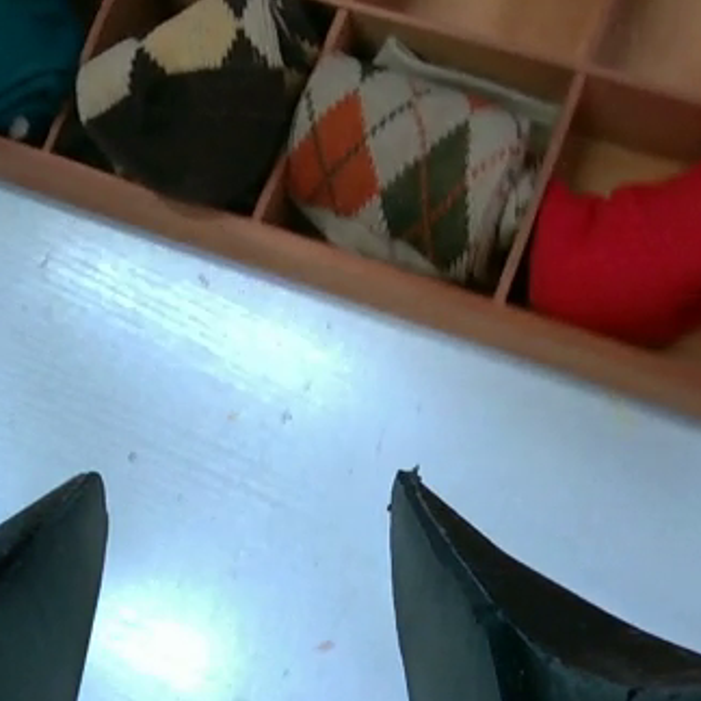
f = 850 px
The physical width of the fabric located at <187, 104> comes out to 7.8 centimetres.
